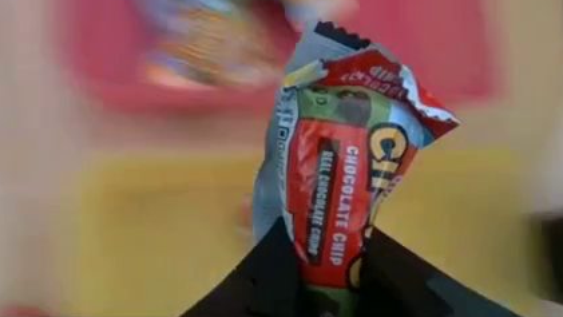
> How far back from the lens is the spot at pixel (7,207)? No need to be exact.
Estimated at 23 cm.
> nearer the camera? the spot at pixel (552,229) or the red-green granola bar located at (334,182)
Looks like the red-green granola bar located at (334,182).
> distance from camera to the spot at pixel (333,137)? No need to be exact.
Its depth is about 8 cm.
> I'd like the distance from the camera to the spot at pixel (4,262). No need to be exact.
Depth: 22 cm.
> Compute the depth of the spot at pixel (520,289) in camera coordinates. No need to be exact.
Roughly 32 cm from the viewpoint.
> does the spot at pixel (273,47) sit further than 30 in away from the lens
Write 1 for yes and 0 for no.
0
